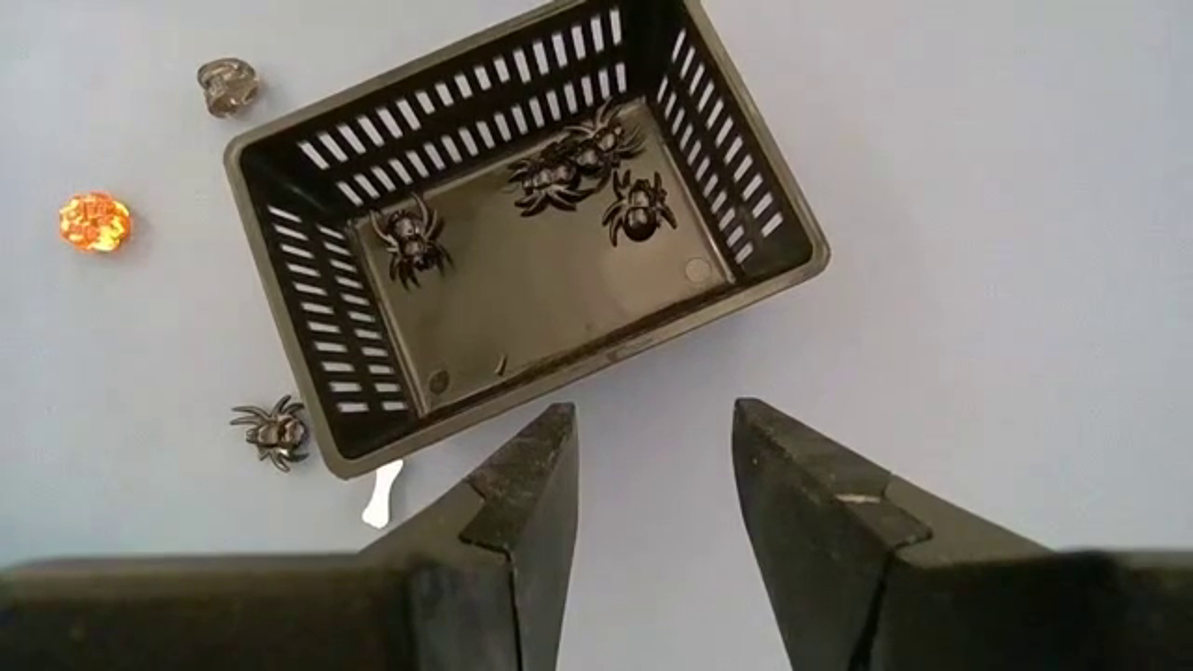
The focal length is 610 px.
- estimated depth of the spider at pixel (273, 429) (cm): 22.5
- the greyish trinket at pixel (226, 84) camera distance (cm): 24.1
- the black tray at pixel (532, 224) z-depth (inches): 9.2
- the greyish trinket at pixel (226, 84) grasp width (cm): 2.2
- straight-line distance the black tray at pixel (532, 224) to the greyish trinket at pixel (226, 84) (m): 0.136
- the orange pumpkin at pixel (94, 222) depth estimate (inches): 9.4
